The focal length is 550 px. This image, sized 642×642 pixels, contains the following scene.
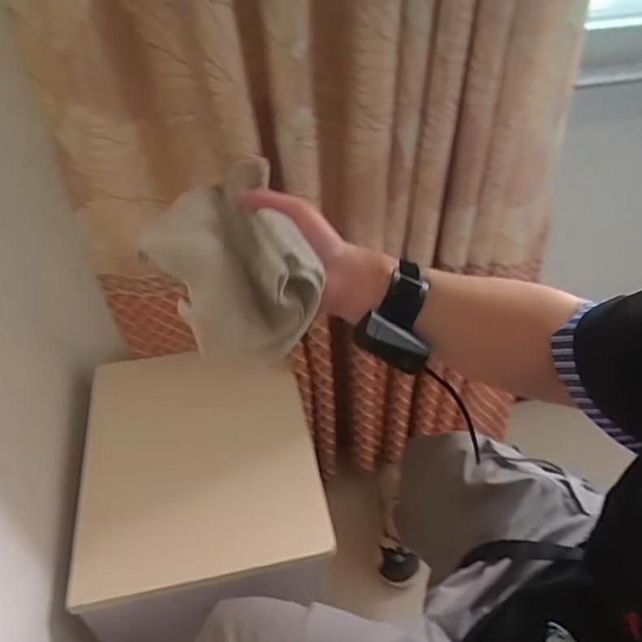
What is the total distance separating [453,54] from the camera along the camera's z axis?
2.559 feet

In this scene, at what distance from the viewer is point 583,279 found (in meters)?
1.121

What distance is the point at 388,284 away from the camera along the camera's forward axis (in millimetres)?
534

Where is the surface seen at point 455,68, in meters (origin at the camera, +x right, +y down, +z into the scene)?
(0.193, -0.361, 0.794)

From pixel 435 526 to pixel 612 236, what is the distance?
0.653 meters

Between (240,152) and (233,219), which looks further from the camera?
(240,152)

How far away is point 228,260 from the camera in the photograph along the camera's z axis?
0.491 meters

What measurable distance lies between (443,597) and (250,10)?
762mm

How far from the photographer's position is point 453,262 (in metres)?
1.036

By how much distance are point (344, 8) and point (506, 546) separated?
0.754 meters

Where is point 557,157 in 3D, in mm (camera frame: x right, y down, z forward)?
(408, -282, 955)

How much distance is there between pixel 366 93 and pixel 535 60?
253mm

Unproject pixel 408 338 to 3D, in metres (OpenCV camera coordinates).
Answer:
(0.080, 0.016, 0.510)

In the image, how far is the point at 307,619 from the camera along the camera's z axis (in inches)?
25.49

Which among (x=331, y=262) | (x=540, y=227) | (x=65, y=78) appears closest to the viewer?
(x=331, y=262)

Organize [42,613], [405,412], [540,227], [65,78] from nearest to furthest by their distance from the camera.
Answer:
[65,78], [42,613], [540,227], [405,412]

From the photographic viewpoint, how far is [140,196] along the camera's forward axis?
86.9cm

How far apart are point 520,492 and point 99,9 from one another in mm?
845

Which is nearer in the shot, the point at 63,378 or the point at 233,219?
the point at 233,219

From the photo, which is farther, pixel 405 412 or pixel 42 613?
pixel 405 412

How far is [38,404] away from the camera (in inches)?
42.36

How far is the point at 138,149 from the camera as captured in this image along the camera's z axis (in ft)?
2.770

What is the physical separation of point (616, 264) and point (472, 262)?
312 millimetres
